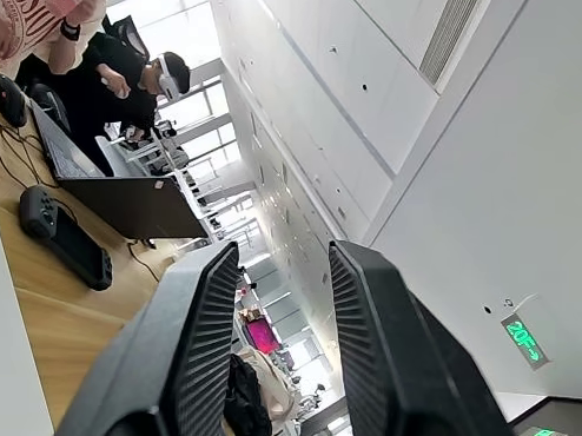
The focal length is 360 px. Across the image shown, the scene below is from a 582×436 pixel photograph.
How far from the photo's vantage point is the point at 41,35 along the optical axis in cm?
95.5

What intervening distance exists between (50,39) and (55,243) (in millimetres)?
747

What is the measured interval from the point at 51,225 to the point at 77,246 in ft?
0.253

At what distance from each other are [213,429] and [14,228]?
545mm

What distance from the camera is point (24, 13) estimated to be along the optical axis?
2.991 feet

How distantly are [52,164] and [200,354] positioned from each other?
0.814 metres

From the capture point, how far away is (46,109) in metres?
0.982

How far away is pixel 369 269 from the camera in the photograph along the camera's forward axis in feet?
0.247

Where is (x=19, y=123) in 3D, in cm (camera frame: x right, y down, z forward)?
(-51.0, -17.8, 67.7)

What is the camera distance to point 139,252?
36.88 inches

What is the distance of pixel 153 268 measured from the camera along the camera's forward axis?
97.9cm

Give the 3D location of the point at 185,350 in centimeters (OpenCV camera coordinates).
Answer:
(-1.8, 2.2, 6.0)

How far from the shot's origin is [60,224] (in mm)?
581

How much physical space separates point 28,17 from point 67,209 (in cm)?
59.5

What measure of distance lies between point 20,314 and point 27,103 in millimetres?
599

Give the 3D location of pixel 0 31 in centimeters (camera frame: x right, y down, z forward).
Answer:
(-72.7, -46.7, 89.8)

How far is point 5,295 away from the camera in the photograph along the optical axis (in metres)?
0.380

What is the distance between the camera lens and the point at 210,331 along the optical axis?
71 mm
